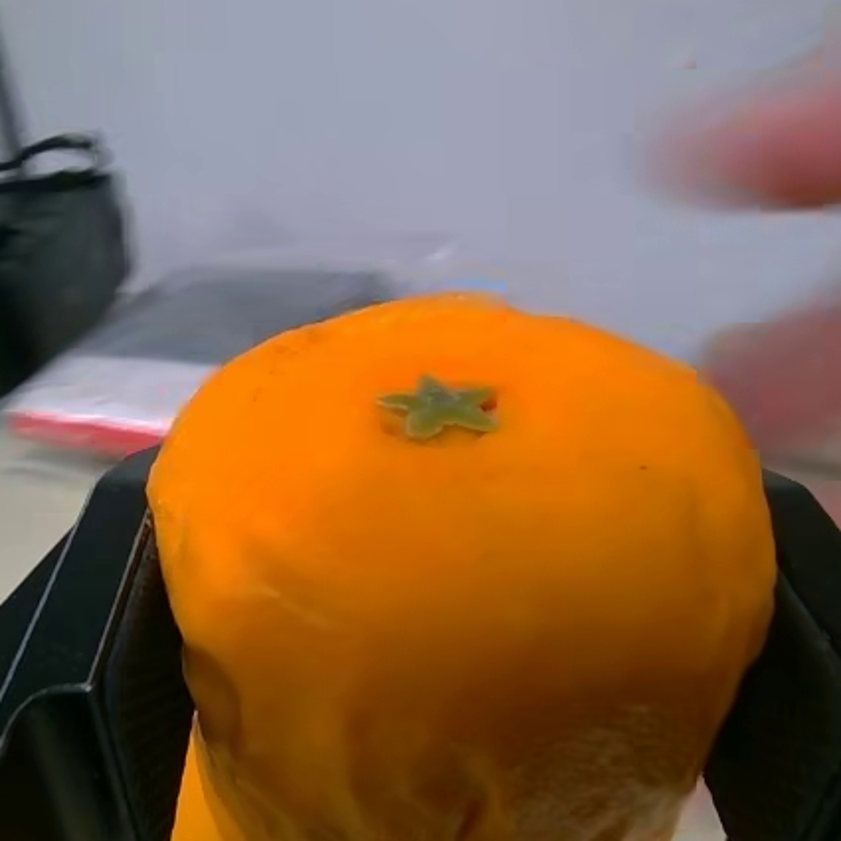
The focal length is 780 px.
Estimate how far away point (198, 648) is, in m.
0.062
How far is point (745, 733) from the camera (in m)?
0.069
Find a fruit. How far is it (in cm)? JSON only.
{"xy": [464, 525], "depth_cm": 5.6}
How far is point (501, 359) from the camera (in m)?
0.068
